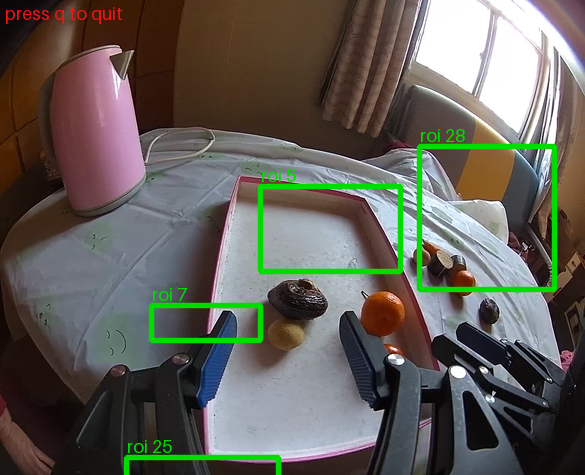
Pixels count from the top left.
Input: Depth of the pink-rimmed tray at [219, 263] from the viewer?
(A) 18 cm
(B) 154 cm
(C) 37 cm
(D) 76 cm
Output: A
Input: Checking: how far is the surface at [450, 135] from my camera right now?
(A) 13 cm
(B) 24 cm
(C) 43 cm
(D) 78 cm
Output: D
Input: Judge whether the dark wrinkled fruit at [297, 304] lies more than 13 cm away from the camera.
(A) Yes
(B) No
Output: A
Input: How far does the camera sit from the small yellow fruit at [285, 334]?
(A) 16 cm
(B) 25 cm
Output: A
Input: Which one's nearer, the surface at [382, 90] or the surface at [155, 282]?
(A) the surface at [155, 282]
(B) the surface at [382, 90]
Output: A
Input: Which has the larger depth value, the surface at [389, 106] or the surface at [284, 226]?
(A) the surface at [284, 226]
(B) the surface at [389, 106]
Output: B
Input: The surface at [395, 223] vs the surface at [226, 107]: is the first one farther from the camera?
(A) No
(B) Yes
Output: A
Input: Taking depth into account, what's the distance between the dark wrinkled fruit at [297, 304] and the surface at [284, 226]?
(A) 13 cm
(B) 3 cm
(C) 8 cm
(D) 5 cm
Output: A
